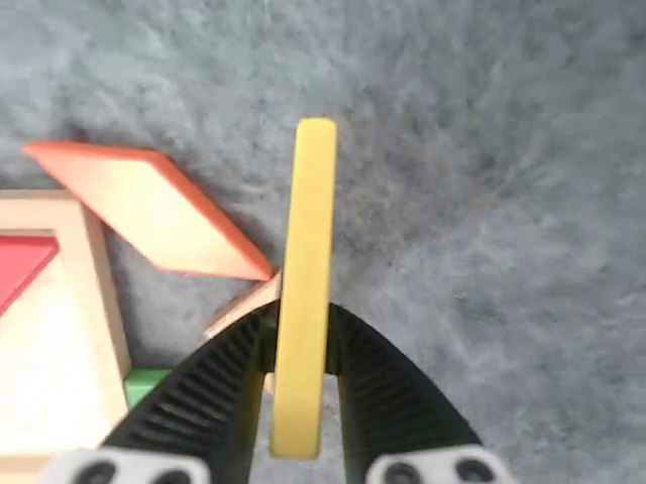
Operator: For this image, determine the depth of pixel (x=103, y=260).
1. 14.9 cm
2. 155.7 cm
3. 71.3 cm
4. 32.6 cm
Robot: 1
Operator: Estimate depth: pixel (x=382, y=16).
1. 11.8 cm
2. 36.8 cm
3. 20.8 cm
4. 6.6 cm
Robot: 1
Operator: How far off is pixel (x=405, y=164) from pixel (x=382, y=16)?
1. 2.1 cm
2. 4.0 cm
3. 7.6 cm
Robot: 2
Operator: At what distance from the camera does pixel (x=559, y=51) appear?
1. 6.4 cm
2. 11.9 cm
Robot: 2
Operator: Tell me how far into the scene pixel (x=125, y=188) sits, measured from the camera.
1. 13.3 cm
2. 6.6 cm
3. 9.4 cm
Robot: 1
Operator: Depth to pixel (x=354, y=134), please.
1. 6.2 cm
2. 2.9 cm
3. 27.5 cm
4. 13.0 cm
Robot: 4
